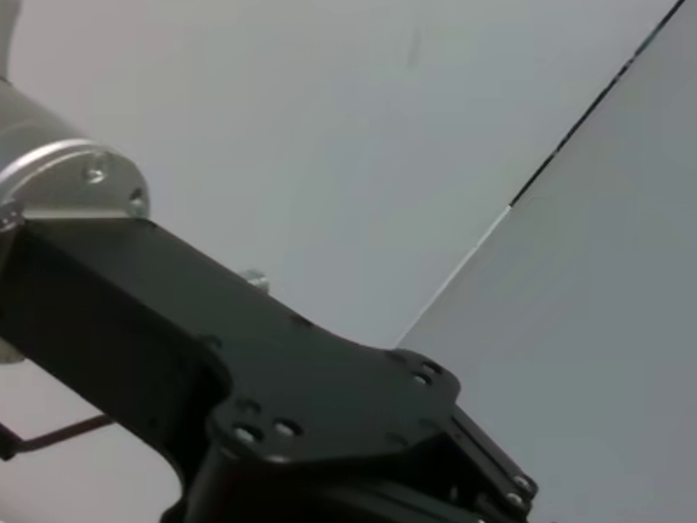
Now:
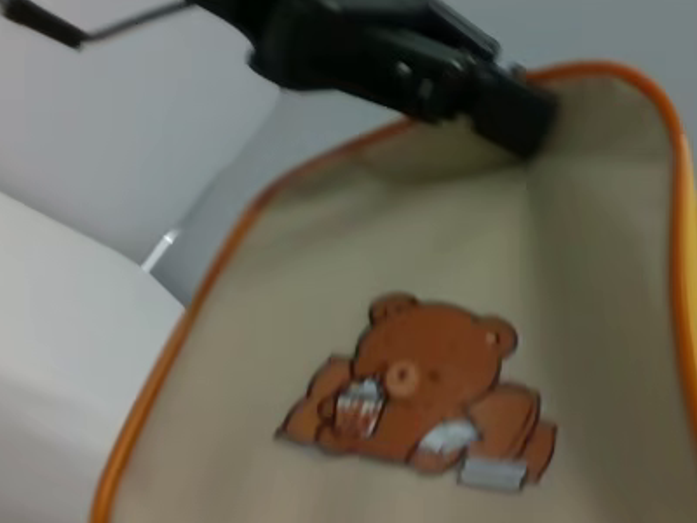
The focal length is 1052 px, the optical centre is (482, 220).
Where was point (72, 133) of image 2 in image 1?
[102, 462]
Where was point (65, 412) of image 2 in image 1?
out of view
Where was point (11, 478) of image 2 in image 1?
out of view
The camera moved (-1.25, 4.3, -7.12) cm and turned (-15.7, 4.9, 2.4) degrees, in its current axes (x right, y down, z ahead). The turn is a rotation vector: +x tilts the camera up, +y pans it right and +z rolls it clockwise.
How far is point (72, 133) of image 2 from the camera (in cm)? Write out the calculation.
In image 1: (102, 462)
Lens distortion: small
Without the rotation = (102, 462) rotated by (15.7, -4.9, -2.4) degrees = (13, 190)
Shift in x = 13 - 72 = -59 px
Pixels from centre = 13 - 482 = -469 px
Depth = (focal length * move right - pixels from centre * move ahead) / shift = (1052 * (-1.25) - (-469) * (-7.12)) / (-59) = (-1315 - 3339.28) / (-59) = -4654.28 / (-59) = 78.9 cm
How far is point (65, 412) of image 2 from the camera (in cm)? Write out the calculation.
In image 1: out of view, so can't triangulate
Depth ~ 49.4 cm
